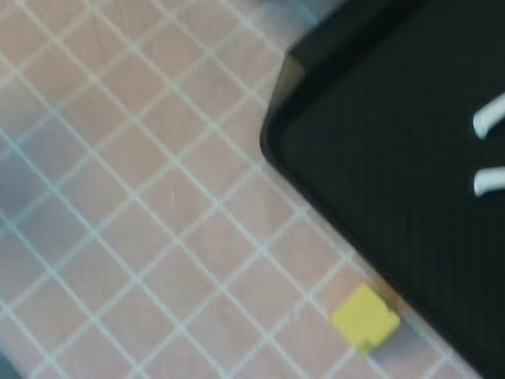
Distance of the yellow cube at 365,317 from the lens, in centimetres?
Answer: roughly 42.2 cm
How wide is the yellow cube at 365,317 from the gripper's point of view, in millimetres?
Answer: roughly 36 mm
